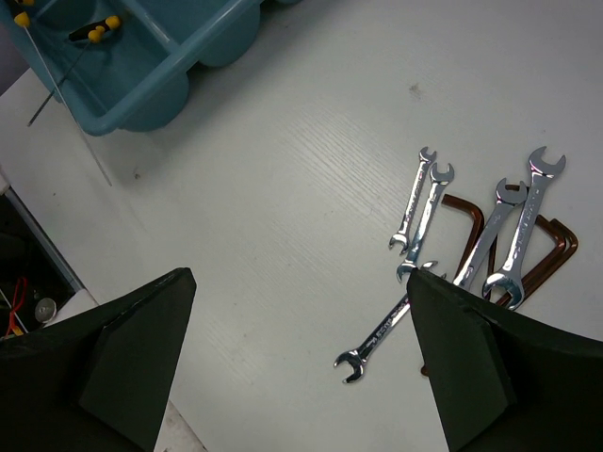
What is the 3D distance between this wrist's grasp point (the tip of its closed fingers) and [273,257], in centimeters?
26.1

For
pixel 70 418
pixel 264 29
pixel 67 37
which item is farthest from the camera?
pixel 67 37

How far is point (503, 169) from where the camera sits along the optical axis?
381 millimetres

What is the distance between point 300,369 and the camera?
1.225 feet

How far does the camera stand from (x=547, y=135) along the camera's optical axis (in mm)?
380

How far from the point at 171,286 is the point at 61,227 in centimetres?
43.8

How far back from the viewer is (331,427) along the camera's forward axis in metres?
0.354

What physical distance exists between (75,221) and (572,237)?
560 millimetres

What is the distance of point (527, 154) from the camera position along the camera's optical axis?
37.9cm

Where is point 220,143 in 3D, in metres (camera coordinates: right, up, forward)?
(-0.095, 0.100, 0.457)

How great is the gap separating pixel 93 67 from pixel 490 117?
1.708ft

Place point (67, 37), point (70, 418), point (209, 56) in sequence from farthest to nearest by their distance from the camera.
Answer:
point (67, 37) > point (209, 56) > point (70, 418)

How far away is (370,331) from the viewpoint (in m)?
0.369

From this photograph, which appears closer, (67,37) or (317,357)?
(317,357)

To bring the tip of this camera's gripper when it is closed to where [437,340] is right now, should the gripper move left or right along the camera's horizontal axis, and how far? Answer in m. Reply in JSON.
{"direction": "right", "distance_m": 0.043}

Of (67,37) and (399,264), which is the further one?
(67,37)

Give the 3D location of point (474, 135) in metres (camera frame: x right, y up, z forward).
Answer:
(0.189, 0.096, 0.396)

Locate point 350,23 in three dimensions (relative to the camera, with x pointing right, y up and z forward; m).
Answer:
(0.065, 0.253, 0.463)

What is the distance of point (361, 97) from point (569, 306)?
30.1 cm

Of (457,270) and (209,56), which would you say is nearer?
(457,270)

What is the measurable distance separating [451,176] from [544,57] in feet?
0.562

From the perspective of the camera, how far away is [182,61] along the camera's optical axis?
38.8cm

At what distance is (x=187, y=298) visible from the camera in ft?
0.460

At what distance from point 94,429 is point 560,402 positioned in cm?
9.1

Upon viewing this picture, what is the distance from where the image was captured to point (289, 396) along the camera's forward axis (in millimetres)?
369

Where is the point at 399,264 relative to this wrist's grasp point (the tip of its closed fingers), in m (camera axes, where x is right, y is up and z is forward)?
(0.104, -0.020, 0.230)

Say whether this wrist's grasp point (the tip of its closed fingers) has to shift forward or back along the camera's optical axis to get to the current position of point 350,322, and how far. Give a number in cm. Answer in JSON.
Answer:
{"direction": "forward", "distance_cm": 22.6}
